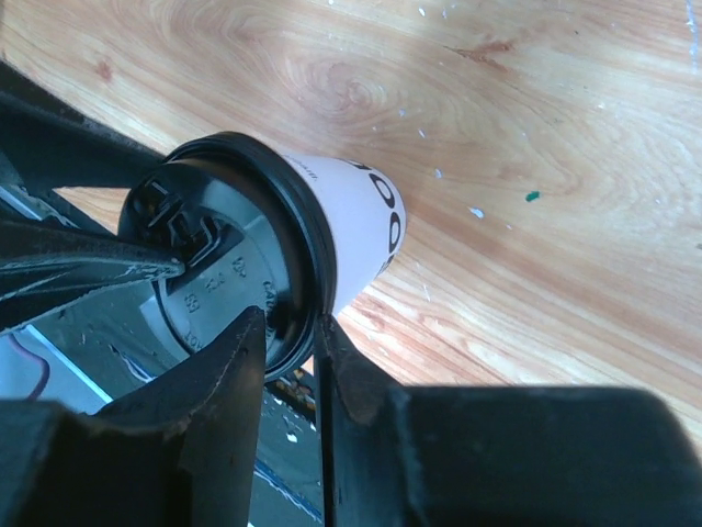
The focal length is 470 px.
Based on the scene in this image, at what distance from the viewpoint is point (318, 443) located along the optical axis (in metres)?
0.312

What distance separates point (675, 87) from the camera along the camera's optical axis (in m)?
0.188

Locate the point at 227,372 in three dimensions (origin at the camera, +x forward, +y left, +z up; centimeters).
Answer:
(9.4, 2.5, -2.2)

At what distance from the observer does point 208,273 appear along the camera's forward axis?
158mm

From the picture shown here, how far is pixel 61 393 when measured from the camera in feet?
1.463

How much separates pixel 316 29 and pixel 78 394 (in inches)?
15.65

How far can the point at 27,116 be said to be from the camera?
0.129 meters

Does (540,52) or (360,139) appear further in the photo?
(360,139)

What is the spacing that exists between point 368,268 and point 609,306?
4.30 inches

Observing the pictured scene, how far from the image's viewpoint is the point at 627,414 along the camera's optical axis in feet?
0.117

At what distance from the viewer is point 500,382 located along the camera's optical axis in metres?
0.247

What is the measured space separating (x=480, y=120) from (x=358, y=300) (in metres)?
0.114

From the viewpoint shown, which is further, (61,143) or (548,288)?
(548,288)

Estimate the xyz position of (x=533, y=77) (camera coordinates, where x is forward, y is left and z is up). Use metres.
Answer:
(0.207, -0.077, 0.079)

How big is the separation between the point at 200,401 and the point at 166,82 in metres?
0.279

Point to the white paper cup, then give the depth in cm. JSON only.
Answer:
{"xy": [357, 214], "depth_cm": 18.0}

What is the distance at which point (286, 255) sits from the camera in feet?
0.461

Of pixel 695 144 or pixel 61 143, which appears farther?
pixel 695 144
